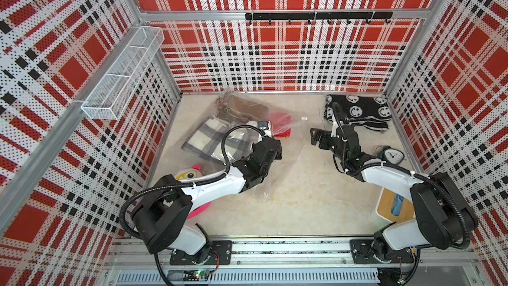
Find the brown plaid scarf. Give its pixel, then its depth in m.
(229, 105), 1.098 m
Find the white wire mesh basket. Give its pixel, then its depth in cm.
(106, 101), 69.3 cm
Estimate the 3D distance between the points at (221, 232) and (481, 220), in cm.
87.3
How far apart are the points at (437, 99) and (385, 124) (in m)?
0.232
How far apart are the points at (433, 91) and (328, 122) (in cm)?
45.4
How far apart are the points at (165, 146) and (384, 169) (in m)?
0.912
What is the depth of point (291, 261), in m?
0.742
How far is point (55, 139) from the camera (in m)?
0.545
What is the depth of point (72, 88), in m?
0.625
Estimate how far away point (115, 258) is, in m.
0.757
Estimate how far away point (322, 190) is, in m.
0.894
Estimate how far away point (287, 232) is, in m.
0.797
